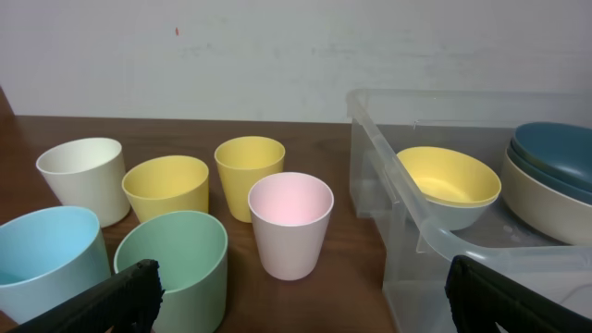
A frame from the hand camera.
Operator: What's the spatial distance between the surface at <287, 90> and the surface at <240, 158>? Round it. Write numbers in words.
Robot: twenty-five centimetres
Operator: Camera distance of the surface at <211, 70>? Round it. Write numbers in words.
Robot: fifty-five centimetres
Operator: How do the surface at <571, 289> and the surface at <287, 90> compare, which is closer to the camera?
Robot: the surface at <571, 289>
